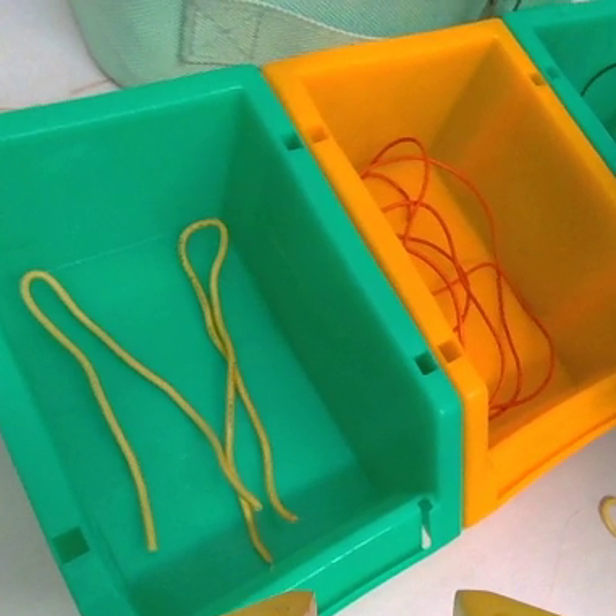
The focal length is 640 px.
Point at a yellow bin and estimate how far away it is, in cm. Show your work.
Location: (587, 274)
Opposite edges: (412, 35), (591, 440)
Size in pixels = √((591 - 412)² + (440 - 35)²) = 443 px
Actual size ≈ 18.0 cm
Depth = focal length · actual size / size in pixels = 640 · 18.0 / 443 = 26.0 cm
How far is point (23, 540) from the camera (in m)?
0.216
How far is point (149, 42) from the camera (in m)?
0.264
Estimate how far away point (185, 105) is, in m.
0.207
